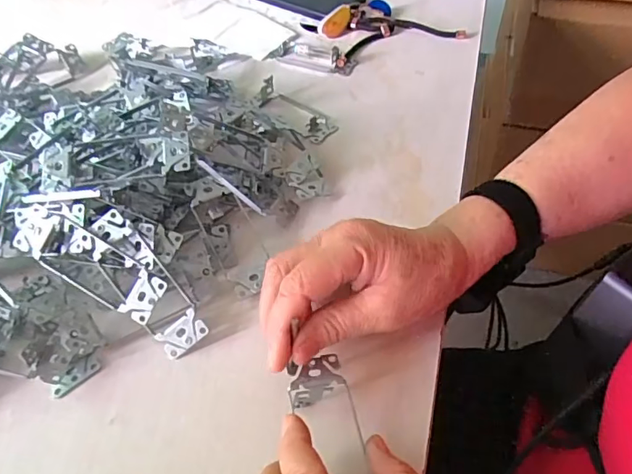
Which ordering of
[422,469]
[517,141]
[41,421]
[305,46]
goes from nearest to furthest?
1. [422,469]
2. [41,421]
3. [305,46]
4. [517,141]

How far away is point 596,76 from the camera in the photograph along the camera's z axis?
779 millimetres

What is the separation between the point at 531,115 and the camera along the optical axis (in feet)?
2.776

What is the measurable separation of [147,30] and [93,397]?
1.476 ft

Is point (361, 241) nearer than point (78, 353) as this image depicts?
Yes

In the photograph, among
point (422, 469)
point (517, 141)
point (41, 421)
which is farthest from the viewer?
point (517, 141)

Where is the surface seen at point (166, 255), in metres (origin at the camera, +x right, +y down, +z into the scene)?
(-0.107, 0.013, 0.355)

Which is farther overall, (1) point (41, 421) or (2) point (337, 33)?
(2) point (337, 33)

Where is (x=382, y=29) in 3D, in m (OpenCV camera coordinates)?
(0.078, -0.242, 0.570)

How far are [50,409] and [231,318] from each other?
0.128m

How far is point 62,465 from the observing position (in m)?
0.298

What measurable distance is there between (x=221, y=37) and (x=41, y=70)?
0.205m

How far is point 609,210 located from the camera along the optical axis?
0.339 metres

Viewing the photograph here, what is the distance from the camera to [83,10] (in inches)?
26.97

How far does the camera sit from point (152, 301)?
331mm

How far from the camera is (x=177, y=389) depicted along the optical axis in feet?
1.062

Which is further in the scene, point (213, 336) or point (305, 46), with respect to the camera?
point (305, 46)

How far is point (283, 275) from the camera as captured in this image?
29.4cm

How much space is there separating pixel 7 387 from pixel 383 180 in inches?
12.60

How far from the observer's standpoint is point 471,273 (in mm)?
313

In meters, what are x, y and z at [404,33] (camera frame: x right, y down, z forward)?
(0.104, -0.237, 0.569)

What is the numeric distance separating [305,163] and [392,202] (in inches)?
3.20

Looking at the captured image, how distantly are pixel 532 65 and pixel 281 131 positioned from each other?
52.5cm
